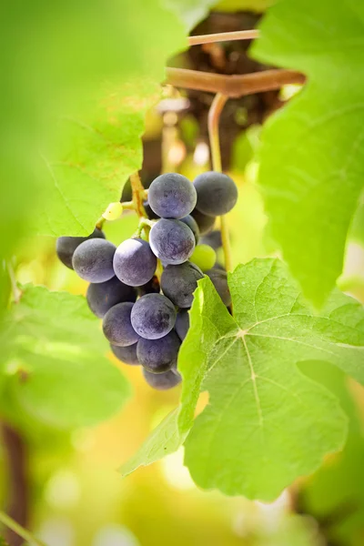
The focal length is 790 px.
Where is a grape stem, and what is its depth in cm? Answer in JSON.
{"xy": [217, 166], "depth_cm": 30.6}
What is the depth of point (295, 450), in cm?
26.2
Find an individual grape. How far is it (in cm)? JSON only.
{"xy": [108, 295], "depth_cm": 25.5}
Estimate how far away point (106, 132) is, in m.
0.229
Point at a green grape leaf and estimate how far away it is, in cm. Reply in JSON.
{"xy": [94, 158], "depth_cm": 23.3}
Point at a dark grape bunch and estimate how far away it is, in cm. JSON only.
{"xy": [136, 281], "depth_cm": 24.0}
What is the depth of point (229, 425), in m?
0.264
